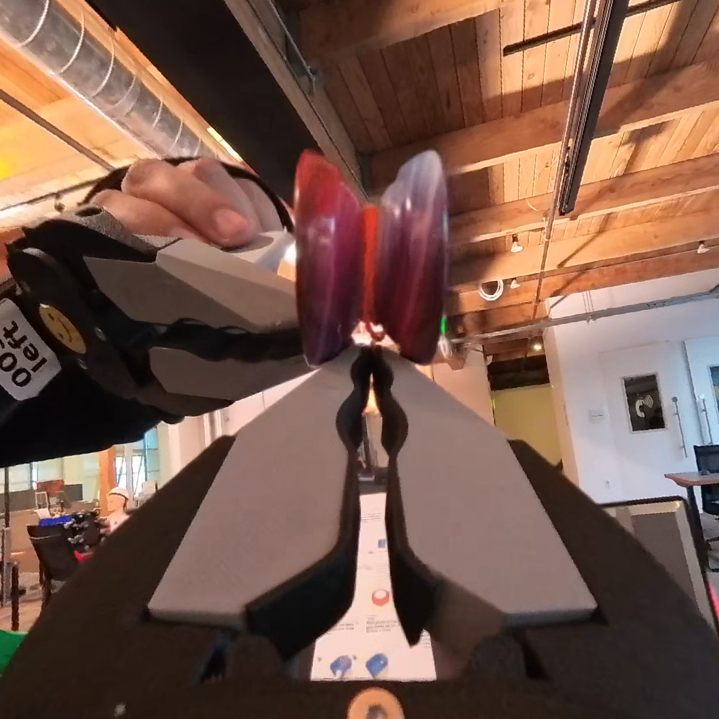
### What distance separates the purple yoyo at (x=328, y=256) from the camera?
0.108 metres

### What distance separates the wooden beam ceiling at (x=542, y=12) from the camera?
2.659 metres

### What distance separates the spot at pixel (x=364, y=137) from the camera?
3.511 metres

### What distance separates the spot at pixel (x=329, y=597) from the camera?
0.069 metres

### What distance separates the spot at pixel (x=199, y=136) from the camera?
2.244 metres

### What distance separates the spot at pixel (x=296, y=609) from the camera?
0.065 metres

